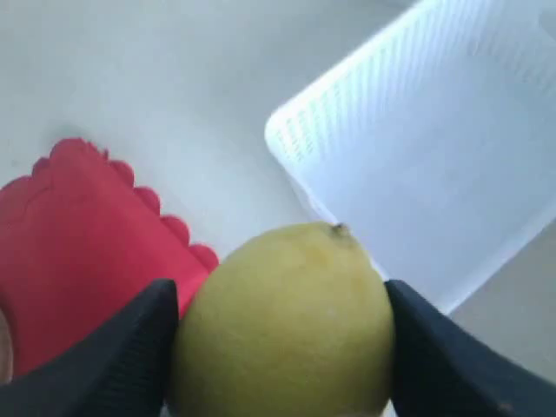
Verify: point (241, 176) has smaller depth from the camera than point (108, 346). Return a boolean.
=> false
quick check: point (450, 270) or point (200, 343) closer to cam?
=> point (200, 343)
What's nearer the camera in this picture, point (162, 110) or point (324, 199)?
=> point (324, 199)
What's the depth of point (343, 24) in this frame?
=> roughly 40.1 cm
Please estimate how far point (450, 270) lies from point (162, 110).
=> roughly 28.0 cm
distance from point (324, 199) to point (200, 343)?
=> roughly 25.0 cm
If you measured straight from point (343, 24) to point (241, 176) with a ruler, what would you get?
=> roughly 17.4 cm
